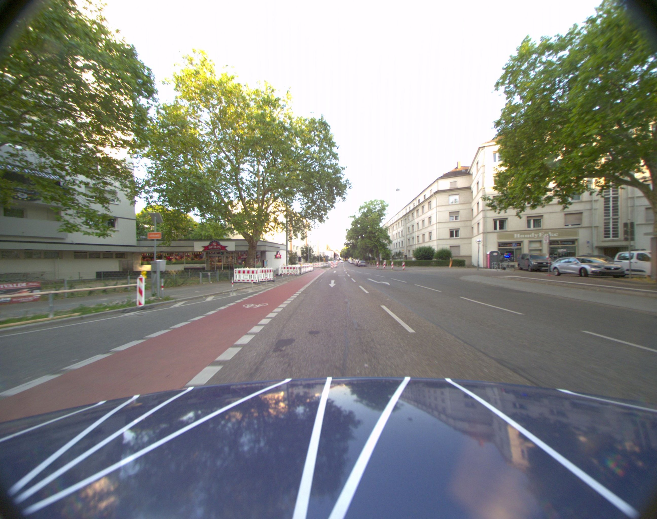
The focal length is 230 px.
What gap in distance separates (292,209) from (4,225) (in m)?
22.7

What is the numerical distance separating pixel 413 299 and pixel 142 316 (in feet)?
32.3

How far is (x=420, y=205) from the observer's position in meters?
50.8

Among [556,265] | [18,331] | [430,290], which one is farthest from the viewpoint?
[556,265]

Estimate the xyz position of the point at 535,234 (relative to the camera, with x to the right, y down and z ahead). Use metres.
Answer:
(25.82, -3.50, 28.91)

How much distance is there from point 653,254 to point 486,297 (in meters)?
7.71

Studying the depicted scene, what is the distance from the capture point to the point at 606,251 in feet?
87.9

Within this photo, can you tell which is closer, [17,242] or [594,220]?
[17,242]

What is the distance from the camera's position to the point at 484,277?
18298 mm

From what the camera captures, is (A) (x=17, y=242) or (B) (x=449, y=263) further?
(B) (x=449, y=263)

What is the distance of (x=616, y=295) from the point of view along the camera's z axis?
10121 mm

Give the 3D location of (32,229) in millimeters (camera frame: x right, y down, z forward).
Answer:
(-24177, -2600, 18764)

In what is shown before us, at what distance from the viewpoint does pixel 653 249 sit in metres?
10.1

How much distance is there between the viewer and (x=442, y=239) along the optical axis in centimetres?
4121

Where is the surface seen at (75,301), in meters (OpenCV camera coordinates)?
(-11.79, 1.81, 10.68)

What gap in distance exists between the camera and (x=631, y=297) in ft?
31.6

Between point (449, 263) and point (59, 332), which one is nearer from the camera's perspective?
point (59, 332)

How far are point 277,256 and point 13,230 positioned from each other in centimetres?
2387

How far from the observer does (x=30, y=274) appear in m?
18.8

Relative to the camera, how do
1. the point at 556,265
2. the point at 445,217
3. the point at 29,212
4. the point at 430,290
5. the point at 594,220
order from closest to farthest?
the point at 430,290 < the point at 556,265 < the point at 29,212 < the point at 594,220 < the point at 445,217

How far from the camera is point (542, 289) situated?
12044 mm

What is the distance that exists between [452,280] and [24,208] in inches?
1382

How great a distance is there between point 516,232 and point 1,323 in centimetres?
4114
